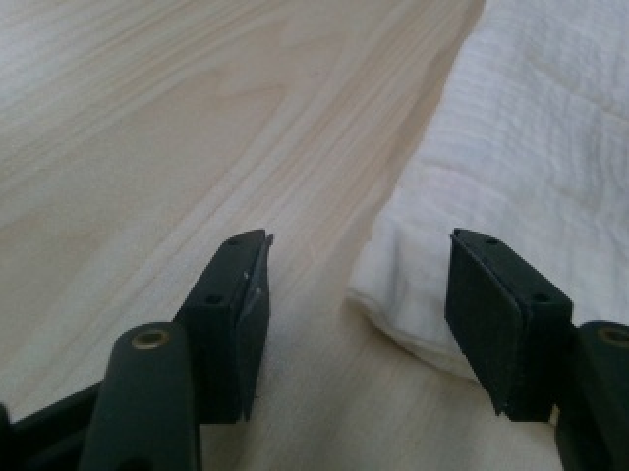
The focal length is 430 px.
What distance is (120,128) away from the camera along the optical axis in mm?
134

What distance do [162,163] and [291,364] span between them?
7.1 centimetres

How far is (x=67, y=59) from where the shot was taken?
14.2 cm

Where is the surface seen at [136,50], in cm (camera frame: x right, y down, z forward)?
(-6.3, -6.5, 15.0)

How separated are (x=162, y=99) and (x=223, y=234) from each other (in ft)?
0.179

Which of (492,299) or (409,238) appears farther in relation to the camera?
(409,238)

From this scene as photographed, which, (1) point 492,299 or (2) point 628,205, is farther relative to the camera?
(2) point 628,205

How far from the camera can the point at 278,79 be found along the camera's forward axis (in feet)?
0.510

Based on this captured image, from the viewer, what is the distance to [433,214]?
0.400 ft

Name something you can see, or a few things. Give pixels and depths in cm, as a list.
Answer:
- towel [590, 148]: 16.4 cm

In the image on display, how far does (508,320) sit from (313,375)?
55mm

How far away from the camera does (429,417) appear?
0.361 ft

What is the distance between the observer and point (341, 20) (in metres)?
0.178

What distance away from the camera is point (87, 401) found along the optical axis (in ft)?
0.209

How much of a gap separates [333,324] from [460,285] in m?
0.040

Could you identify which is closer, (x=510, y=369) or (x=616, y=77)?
(x=510, y=369)

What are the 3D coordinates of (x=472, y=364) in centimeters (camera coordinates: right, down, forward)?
(3.1, 2.6, 8.4)

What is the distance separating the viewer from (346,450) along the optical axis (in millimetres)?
103
